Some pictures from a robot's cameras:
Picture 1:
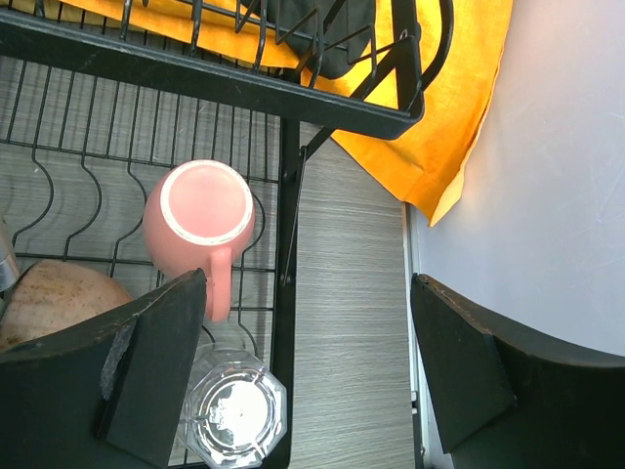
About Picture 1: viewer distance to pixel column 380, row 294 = 42.2 centimetres.
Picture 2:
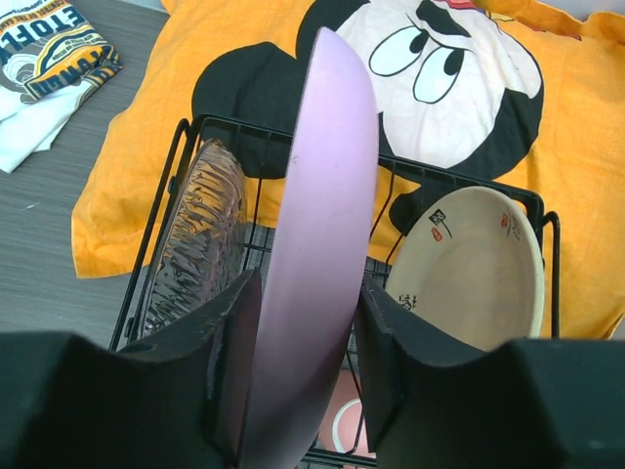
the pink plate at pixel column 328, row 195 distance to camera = 10.3 centimetres.
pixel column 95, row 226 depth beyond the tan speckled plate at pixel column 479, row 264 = 21.6 centimetres.
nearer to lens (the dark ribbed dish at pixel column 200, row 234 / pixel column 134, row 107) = The dark ribbed dish at pixel column 200, row 234.
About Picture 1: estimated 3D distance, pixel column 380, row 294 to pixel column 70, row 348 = 37.3 centimetres.
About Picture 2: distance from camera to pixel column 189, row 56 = 39.8 centimetres.
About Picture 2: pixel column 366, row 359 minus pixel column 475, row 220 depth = -13.8 centimetres.
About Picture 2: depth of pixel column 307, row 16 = 38.9 centimetres.
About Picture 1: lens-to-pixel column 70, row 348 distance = 7.1 centimetres.
